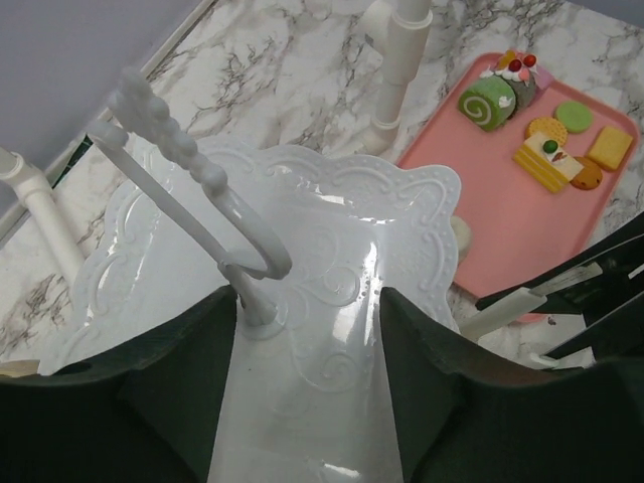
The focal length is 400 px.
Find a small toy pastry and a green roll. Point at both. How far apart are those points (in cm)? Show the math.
Small toy pastry: pixel (611, 145), depth ≈ 46.4 cm
Green roll: pixel (488, 103), depth ≈ 45.0 cm
Difference across the image ≈ 16.0 cm
Depth difference = 46.4 − 45.0 = 1.4 cm
Total distance = √(difference across the image² + depth difference²) = √(16.0² + 1.4²) = 16.1 cm
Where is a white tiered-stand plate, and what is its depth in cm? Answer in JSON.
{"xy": [360, 223], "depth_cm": 17.0}
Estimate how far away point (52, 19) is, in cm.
40.2
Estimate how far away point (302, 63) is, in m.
0.523
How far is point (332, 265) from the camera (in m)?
0.165
